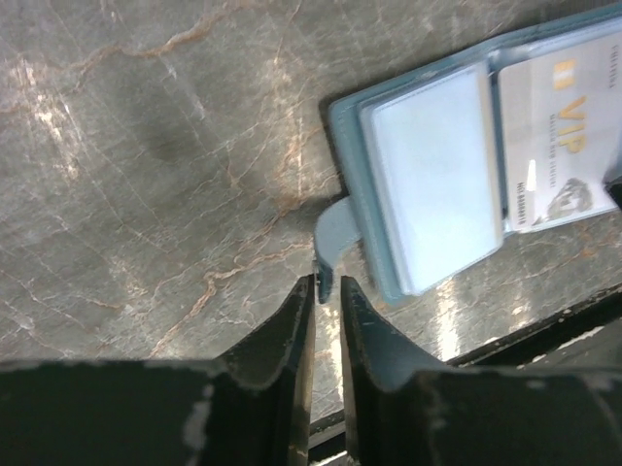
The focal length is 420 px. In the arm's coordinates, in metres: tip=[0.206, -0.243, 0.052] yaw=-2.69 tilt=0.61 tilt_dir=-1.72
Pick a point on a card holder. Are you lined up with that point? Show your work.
Card holder: at (425, 167)
Going straight down, the gripper lands at: (292, 242)
Offset right in the picture ~ 0.057 m
Offset up in the picture ~ 0.031 m
Picture right, in the arm's axes = (cos(yaw), sin(yaw)) = (cos(-2.69), sin(-2.69)) = (-0.900, -0.436)
Picture up, in the arm's axes = (-sin(yaw), cos(yaw)) = (0.436, -0.900)
Move = offset right * picture right + offset up * picture up = 0.057 * (-0.900, -0.436) + 0.031 * (0.436, -0.900) = (-0.038, -0.053) m
Goal = tip + move = (0.206, -0.243) + (-0.038, -0.053) = (0.168, -0.296) m
Distance to move = sqrt((-0.038)**2 + (-0.053)**2) = 0.065 m
Lined up (within 0.02 m)? 0.065 >= 0.02, so no
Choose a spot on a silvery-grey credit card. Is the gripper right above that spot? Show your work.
Silvery-grey credit card: at (559, 87)
Going straight down, the gripper lands at: (292, 242)
Offset right in the picture ~ 0.116 m
Offset up in the picture ~ 0.064 m
Picture right, in the arm's axes = (cos(yaw), sin(yaw)) = (cos(-2.69), sin(-2.69)) = (-0.900, -0.436)
Picture up, in the arm's axes = (-sin(yaw), cos(yaw)) = (0.436, -0.900)
Move = offset right * picture right + offset up * picture up = 0.116 * (-0.900, -0.436) + 0.064 * (0.436, -0.900) = (-0.076, -0.108) m
Goal = tip + move = (0.206, -0.243) + (-0.076, -0.108) = (0.130, -0.351) m
Distance to move = sqrt((-0.076)**2 + (-0.108)**2) = 0.132 m
Lined up (within 0.02 m)? 0.132 >= 0.02, so no
